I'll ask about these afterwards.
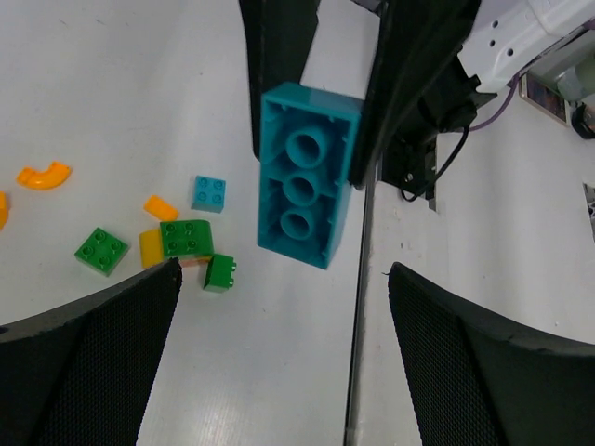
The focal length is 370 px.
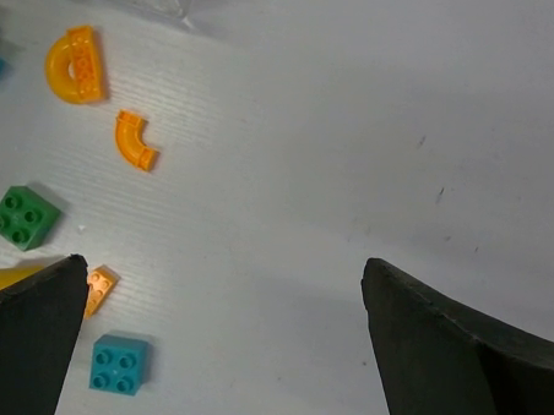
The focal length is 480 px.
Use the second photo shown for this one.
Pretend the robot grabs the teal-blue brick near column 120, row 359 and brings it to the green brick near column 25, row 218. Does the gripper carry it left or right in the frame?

Left.

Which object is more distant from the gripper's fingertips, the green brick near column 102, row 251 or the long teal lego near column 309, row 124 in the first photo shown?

The green brick.

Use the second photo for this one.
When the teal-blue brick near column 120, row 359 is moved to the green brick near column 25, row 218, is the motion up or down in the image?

Up.

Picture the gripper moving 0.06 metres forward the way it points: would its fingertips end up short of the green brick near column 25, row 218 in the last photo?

Yep.

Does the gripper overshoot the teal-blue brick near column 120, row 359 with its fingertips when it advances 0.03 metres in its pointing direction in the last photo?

Nope.

